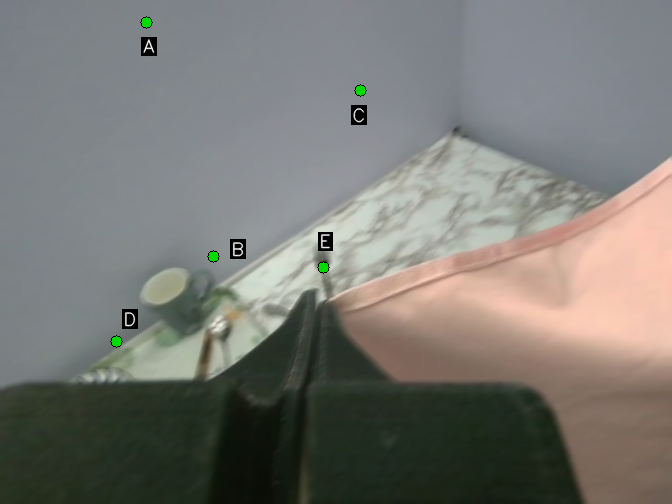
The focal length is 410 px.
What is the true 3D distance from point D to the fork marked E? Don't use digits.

four hundred thirty-one millimetres

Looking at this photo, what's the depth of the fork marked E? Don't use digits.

eight hundred fifty millimetres

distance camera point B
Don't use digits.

eight hundred thirty millimetres

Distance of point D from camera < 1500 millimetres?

yep

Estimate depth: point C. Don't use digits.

eight hundred forty-six millimetres

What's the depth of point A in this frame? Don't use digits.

five hundred fifty-two millimetres

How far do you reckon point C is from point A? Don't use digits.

four hundred twenty-three millimetres

